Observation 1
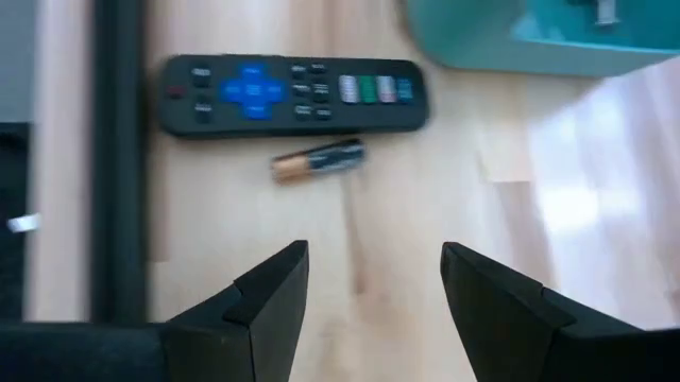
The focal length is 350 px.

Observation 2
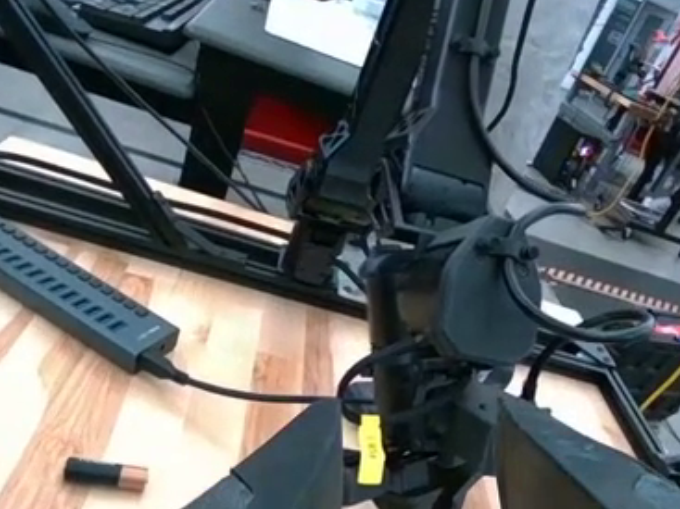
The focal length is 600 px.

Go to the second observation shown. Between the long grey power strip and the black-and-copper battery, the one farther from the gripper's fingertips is the long grey power strip.
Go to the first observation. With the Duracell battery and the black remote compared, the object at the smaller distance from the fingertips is the Duracell battery.
